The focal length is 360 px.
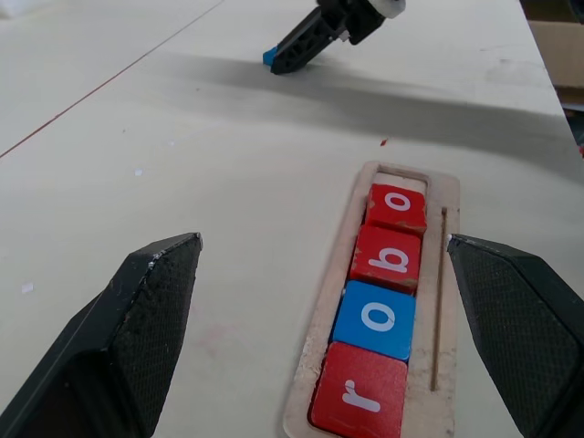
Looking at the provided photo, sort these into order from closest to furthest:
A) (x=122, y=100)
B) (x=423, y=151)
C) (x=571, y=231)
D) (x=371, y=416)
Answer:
(x=371, y=416)
(x=571, y=231)
(x=423, y=151)
(x=122, y=100)

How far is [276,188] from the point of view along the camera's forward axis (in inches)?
9.04

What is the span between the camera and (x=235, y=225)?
0.207 meters

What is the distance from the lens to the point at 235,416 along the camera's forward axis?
5.36 inches

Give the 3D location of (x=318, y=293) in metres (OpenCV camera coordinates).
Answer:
(0.013, 0.035, 0.174)

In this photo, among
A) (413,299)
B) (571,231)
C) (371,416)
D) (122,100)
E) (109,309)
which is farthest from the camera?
(122,100)

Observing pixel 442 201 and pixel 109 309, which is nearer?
pixel 109 309

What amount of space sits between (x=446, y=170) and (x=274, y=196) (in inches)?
4.60

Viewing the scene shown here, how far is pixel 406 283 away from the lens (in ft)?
0.537

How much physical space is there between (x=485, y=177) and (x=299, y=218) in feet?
0.416

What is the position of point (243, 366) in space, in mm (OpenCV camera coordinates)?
(-20, 61, 150)

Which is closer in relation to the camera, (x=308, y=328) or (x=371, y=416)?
(x=371, y=416)

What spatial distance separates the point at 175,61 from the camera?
371 millimetres

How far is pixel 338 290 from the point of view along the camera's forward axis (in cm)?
16.8

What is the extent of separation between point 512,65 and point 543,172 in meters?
0.189

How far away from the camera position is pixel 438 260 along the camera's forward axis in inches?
7.13

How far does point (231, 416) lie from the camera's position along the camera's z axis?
0.136 meters

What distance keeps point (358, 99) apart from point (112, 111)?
0.208 meters

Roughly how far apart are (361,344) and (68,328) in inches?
4.32

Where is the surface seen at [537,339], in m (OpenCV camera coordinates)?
(0.046, 0.022, 0.067)

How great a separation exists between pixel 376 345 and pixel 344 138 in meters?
0.168

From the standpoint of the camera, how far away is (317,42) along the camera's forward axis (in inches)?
12.53
